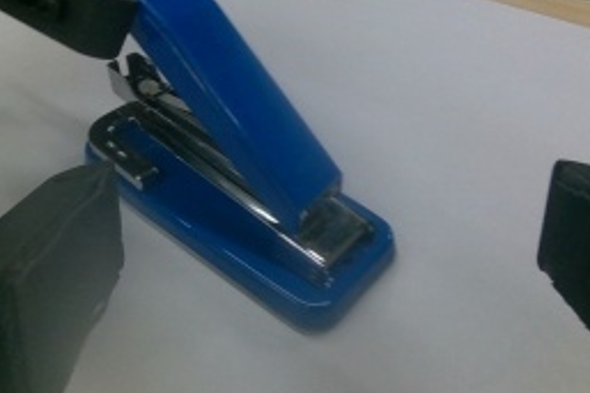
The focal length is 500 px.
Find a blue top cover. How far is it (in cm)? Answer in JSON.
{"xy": [189, 37], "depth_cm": 15.6}
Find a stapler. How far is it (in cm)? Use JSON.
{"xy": [193, 104], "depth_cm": 15.9}
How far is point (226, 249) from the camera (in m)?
0.17
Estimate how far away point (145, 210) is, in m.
0.19
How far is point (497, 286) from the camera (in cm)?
16.8
